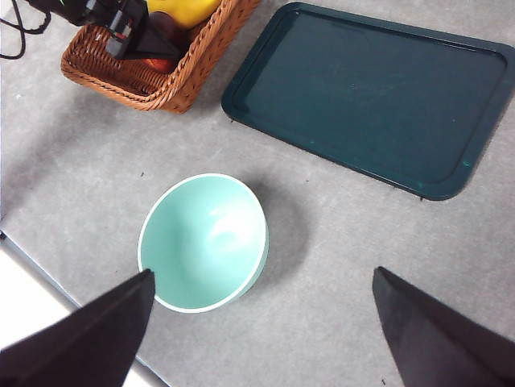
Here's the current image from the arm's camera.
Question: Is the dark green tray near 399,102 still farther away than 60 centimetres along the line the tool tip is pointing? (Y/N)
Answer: N

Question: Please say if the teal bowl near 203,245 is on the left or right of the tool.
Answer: That's left.

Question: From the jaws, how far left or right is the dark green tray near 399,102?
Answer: Around 13 centimetres right.

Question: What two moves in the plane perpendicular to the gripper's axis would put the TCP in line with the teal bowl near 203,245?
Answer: Move the gripper 6 centimetres left and 11 centimetres down.

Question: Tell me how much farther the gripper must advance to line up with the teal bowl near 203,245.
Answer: About 22 centimetres.

